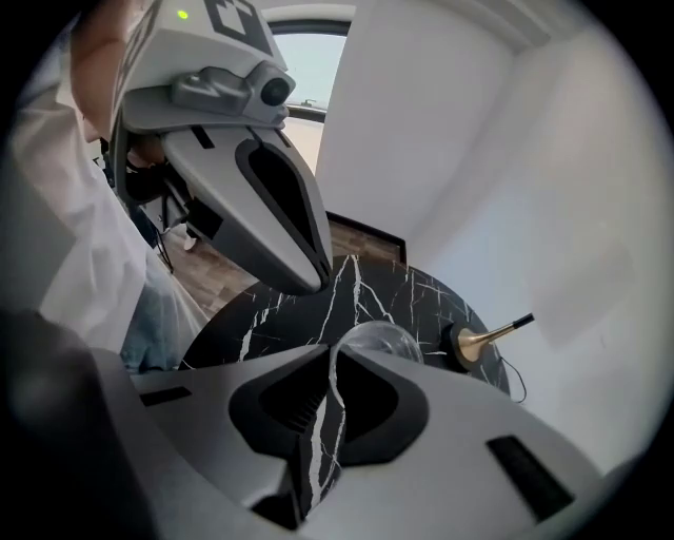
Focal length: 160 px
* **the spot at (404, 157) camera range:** 40 in
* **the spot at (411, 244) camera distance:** 57 in
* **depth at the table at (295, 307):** 12 in
